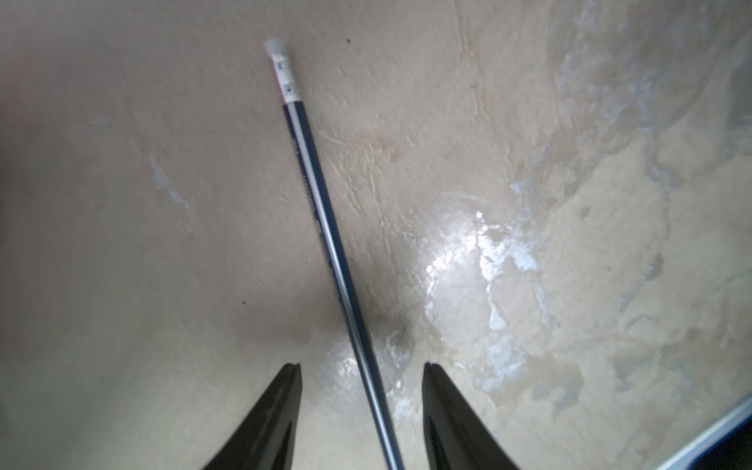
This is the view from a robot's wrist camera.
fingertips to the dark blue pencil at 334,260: Left: 1.2 centimetres / up: 3.6 centimetres / forward: 1.7 centimetres
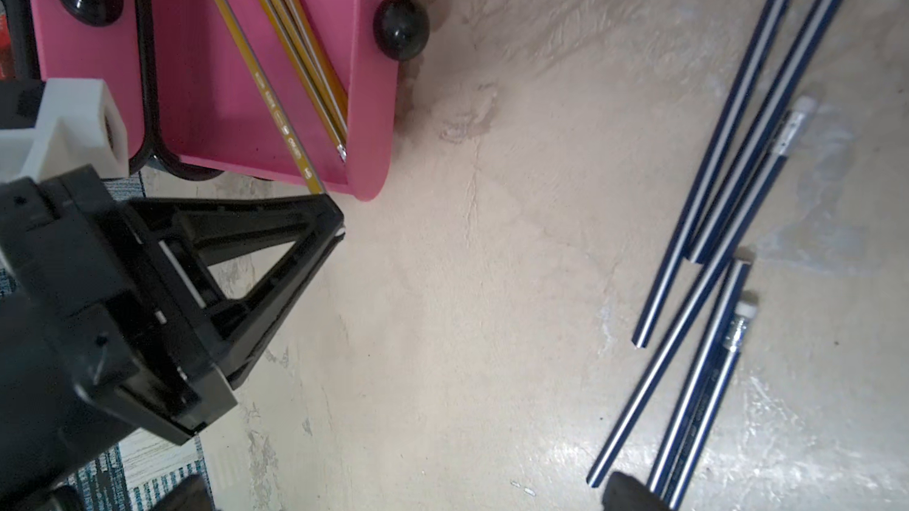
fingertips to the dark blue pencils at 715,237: Right: 13.1 centimetres / up: 2.1 centimetres / forward: 10.2 centimetres
